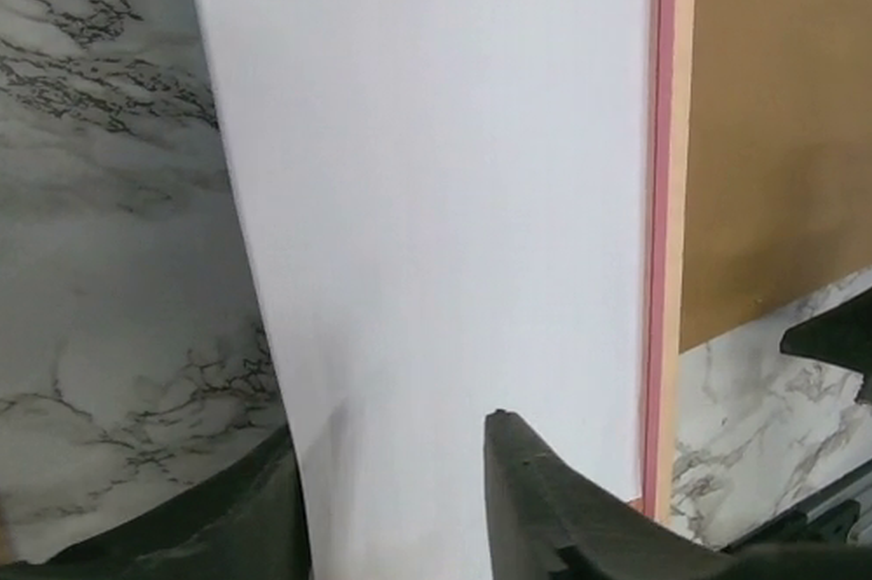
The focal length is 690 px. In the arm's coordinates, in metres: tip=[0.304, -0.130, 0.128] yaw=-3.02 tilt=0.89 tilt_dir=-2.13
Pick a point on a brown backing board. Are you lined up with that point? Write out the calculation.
Brown backing board: at (831, 20)
Going straight down, the gripper lands at: (221, 339)
Offset right in the image ~ 0.395 m
Offset up in the image ~ 0.153 m
Image right, in the arm's axes = (cos(yaw), sin(yaw)) = (cos(-3.02), sin(-3.02)) = (-0.993, -0.121)
Image up, in the arm's axes = (-sin(yaw), cos(yaw)) = (0.121, -0.993)
Move = offset right * image right + offset up * image up = 0.395 * (-0.993, -0.121) + 0.153 * (0.121, -0.993) = (-0.374, -0.200) m
New position = tip + move = (0.304, -0.130) + (-0.374, -0.200) = (-0.070, -0.330) m
Length of the move = sqrt((-0.374)**2 + (-0.200)**2) = 0.424 m
Lined up (within 0.02 m)? 0.424 >= 0.02, so no
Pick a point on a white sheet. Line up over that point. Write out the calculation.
White sheet: at (431, 80)
Going straight down, the gripper lands at: (221, 339)
Offset right in the image ~ 0.074 m
Offset up in the image ~ 0.088 m
Image right, in the arm's axes = (cos(yaw), sin(yaw)) = (cos(-3.02), sin(-3.02)) = (-0.993, -0.121)
Image up, in the arm's axes = (-sin(yaw), cos(yaw)) = (0.121, -0.993)
Move = offset right * image right + offset up * image up = 0.074 * (-0.993, -0.121) + 0.088 * (0.121, -0.993) = (-0.063, -0.096) m
New position = tip + move = (0.304, -0.130) + (-0.063, -0.096) = (0.241, -0.226) m
Length of the move = sqrt((-0.063)**2 + (-0.096)**2) = 0.115 m
Lined up to begin with (within 0.02 m)? 0.115 >= 0.02, so no
